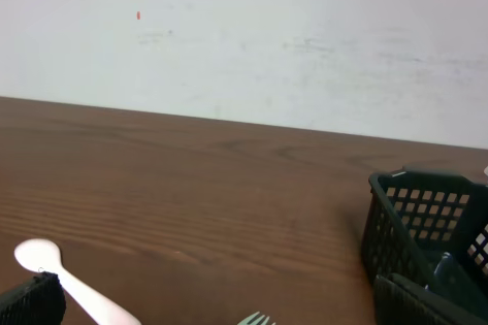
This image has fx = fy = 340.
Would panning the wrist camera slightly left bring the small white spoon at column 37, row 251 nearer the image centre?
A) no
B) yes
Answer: B
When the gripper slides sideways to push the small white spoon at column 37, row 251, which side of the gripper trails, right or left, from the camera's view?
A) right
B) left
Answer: A
